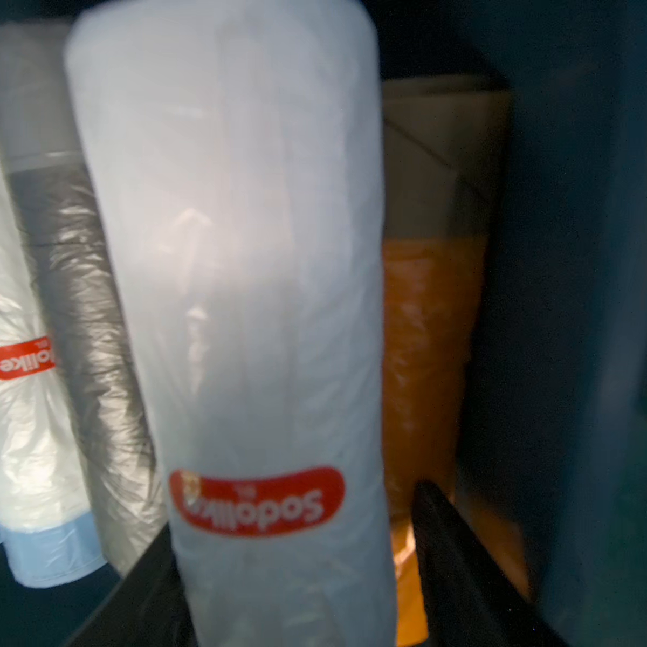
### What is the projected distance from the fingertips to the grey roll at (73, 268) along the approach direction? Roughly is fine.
~3 cm

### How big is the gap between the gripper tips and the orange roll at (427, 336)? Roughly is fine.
~5 cm

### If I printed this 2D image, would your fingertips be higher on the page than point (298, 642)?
Yes

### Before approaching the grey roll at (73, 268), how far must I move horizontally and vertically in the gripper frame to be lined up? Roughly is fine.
Left by 7 cm and up by 5 cm

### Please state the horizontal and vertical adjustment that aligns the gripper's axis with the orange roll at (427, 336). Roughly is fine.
Right by 2 cm and up by 5 cm

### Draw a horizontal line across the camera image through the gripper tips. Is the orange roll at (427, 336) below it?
No

